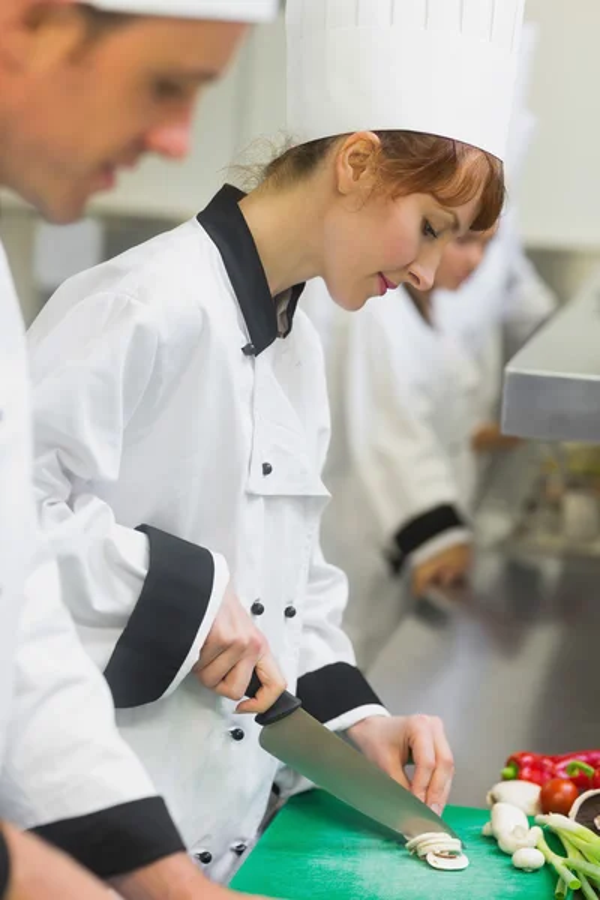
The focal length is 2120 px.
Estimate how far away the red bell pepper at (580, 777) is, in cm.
240.1
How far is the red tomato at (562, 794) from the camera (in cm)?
231.7
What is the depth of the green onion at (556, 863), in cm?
215.4
